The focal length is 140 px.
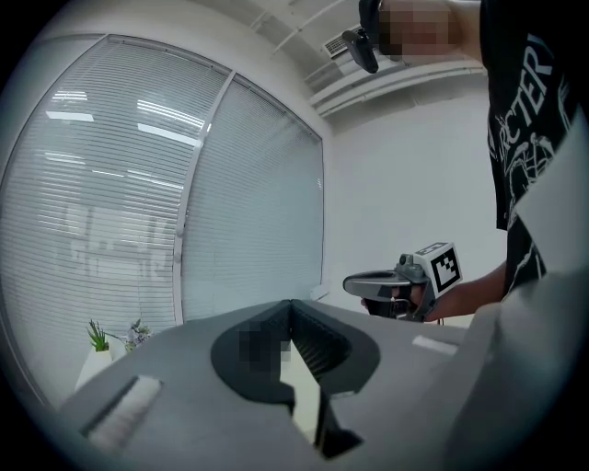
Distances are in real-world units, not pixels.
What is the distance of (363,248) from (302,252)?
22.30 inches

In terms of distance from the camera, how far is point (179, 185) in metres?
0.471

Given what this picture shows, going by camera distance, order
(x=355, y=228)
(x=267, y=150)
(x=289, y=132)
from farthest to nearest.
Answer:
(x=355, y=228) > (x=289, y=132) > (x=267, y=150)

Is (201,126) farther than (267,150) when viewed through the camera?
No

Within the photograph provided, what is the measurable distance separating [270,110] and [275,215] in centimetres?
84.6

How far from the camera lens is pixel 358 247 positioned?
3.872 feet

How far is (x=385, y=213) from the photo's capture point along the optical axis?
1.071 metres

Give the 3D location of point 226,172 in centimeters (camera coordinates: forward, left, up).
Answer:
(64.4, 34.6, 31.7)

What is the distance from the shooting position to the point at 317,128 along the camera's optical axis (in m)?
1.304

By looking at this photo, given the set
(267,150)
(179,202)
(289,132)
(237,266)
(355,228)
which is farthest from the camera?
(355,228)

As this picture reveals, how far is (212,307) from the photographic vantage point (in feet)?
1.824

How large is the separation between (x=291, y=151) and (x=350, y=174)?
0.691m

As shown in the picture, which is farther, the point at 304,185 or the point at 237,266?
the point at 304,185

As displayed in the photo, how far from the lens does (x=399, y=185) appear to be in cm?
101.4

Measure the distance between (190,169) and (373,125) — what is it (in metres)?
1.797

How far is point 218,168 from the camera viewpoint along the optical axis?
0.612 m

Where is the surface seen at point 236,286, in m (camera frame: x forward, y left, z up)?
(0.655, 0.295, -0.273)

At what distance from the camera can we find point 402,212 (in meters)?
0.983

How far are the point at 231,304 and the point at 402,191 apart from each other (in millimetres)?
1501

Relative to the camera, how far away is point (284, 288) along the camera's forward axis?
887 millimetres

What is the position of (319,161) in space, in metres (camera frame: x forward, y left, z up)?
(1.292, -0.263, 0.728)

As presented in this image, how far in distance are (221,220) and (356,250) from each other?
1.101 meters

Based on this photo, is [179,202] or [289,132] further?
[289,132]
